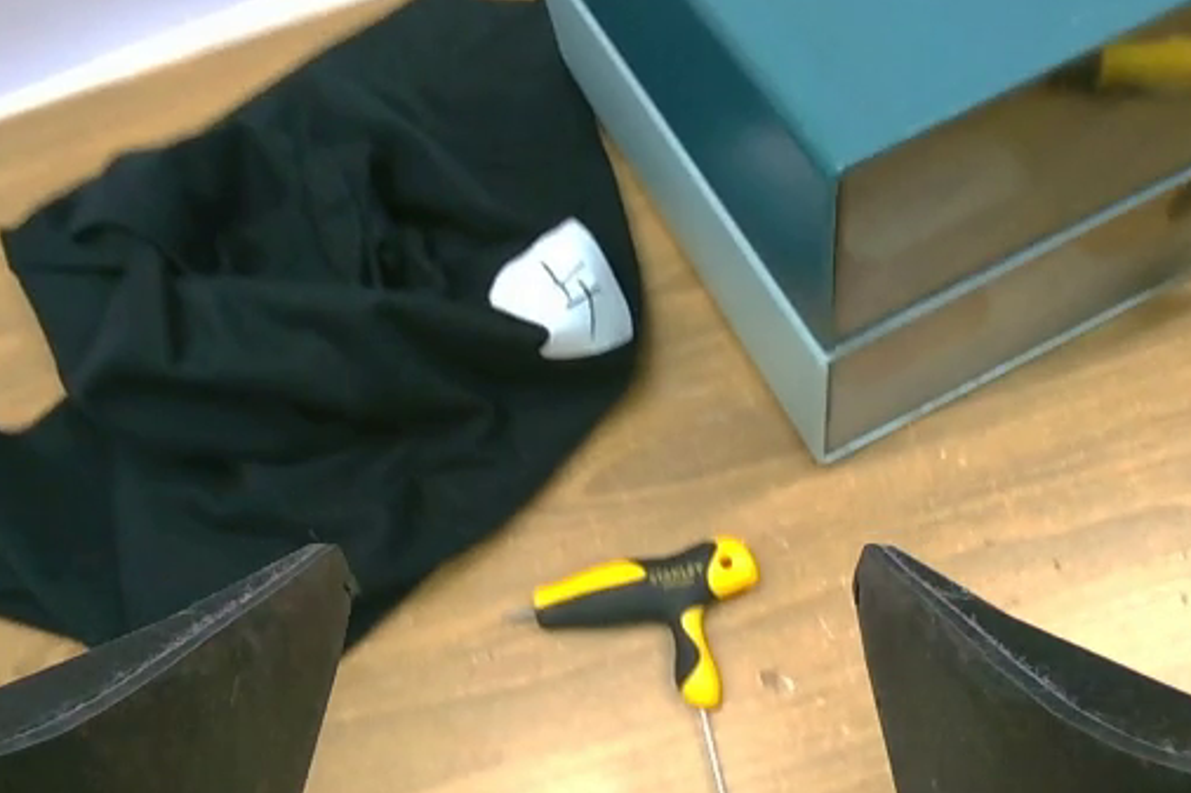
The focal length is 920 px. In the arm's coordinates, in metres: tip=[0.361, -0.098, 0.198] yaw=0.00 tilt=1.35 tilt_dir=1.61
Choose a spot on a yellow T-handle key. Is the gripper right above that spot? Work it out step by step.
Yellow T-handle key: pixel (624, 591)
Spot straight below the gripper: (698, 749)
Error right in the picture ≈ -0.023 m
Error up in the picture ≈ 0.050 m
Picture right, in the arm's axes = (cos(yaw), sin(yaw)) = (cos(0.00), sin(0.00)) = (1.000, 0.000)
Picture up, in the arm's axes = (-sin(yaw), cos(yaw)) = (0.000, 1.000)
Move = error right × picture right + error up × picture up = -0.023 × (1.000, 0.000) + 0.050 × (0.000, 1.000) = (-0.023, 0.050) m
Target = tip + move = (0.361, -0.098) + (-0.023, 0.050) = (0.338, -0.048) m
Length of the move = √((-0.023)² + 0.050²) = 0.055 m
Lined up (within 0.02 m)? 0.055 ≥ 0.02, so no
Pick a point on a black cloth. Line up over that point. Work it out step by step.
Black cloth: pixel (290, 368)
Spot straight below the gripper: (698, 749)
Error right in the picture ≈ -0.125 m
Error up in the picture ≈ 0.112 m
Picture right, in the arm's axes = (cos(yaw), sin(yaw)) = (cos(0.00), sin(0.00)) = (1.000, 0.000)
Picture up, in the arm's axes = (-sin(yaw), cos(yaw)) = (0.000, 1.000)
Move = error right × picture right + error up × picture up = -0.125 × (1.000, 0.000) + 0.112 × (0.000, 1.000) = (-0.125, 0.112) m
Target = tip + move = (0.361, -0.098) + (-0.125, 0.112) = (0.236, 0.014) m
Length of the move = √((-0.125)² + 0.112²) = 0.168 m
Lined up already (within 0.02 m)? 0.168 ≥ 0.02, so no
